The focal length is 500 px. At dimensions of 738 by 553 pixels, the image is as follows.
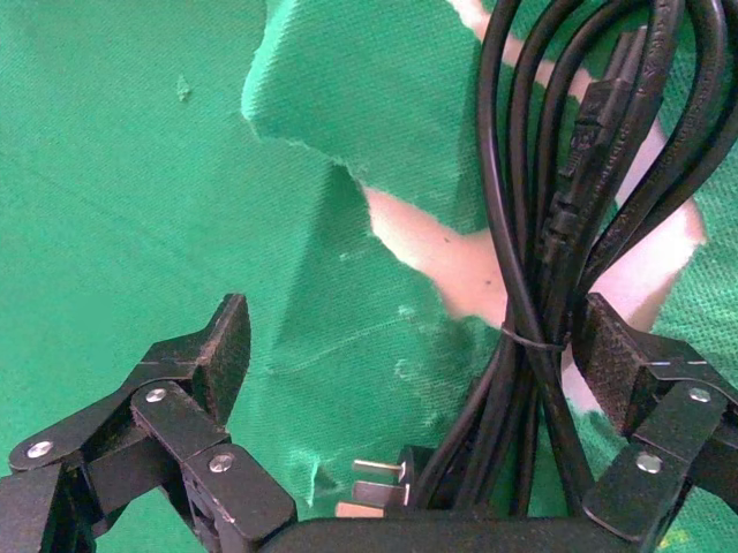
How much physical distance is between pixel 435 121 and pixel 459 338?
0.242 ft

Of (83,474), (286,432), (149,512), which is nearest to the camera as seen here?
(83,474)

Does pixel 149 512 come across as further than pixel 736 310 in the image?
Yes

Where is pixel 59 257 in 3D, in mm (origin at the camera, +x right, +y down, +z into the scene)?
(-158, -10, 259)

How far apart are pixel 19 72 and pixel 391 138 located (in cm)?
19.8

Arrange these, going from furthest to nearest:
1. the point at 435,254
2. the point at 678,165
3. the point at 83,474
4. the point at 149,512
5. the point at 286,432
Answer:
the point at 149,512 > the point at 286,432 > the point at 435,254 > the point at 678,165 > the point at 83,474

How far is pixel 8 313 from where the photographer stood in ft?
0.953

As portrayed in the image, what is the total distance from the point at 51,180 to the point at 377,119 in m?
0.184

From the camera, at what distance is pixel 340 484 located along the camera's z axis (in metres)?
0.209

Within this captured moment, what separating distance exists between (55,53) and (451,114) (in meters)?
0.188

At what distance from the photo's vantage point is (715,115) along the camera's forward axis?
0.123m

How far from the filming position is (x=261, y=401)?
0.220 meters

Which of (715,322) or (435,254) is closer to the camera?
(715,322)

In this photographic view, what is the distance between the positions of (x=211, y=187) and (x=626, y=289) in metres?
0.160

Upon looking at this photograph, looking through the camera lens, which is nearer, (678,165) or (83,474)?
(83,474)

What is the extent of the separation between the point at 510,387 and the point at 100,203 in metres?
0.201

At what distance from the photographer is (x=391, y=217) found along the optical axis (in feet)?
0.576

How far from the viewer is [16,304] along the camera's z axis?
0.285 m

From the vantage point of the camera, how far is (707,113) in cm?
11.9

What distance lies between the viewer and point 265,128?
6.15 inches

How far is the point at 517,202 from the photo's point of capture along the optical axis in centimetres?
14.4

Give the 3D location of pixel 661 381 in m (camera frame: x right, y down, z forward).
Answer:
(0.065, 0.023, 0.109)

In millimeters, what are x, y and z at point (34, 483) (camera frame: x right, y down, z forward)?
(-57, 35, 86)
